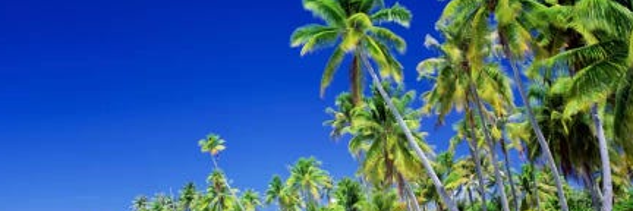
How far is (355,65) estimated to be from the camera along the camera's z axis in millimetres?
24765

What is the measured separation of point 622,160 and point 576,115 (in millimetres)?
3812

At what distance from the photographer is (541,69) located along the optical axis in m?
23.7

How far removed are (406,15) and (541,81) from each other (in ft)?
19.0

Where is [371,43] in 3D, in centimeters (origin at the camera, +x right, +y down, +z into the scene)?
(204, -227, 2382)

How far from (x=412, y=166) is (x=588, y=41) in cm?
1261

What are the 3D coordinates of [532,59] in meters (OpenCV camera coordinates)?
(7.73, -1.64, 23.14)

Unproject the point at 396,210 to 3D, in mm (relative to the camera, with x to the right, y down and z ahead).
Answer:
(4609, 5997, 36834)

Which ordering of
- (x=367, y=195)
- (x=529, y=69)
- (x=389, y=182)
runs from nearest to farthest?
(x=529, y=69) < (x=389, y=182) < (x=367, y=195)

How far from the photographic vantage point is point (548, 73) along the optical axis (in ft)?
59.3

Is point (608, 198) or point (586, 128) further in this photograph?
point (586, 128)

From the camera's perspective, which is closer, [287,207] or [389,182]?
[389,182]

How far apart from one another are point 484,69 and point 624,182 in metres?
14.2

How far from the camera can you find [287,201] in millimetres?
57735

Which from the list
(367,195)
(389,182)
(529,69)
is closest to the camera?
(529,69)

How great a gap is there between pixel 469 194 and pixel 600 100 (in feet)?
82.2

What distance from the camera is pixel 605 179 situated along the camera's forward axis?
19.6 metres

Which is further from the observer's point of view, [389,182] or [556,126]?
[389,182]

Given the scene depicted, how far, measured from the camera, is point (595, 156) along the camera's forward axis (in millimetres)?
25040

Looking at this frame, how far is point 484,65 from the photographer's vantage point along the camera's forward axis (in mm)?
24132

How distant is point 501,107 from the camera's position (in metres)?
25.1

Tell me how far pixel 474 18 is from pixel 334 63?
18.9 ft

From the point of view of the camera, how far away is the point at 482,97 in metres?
24.7
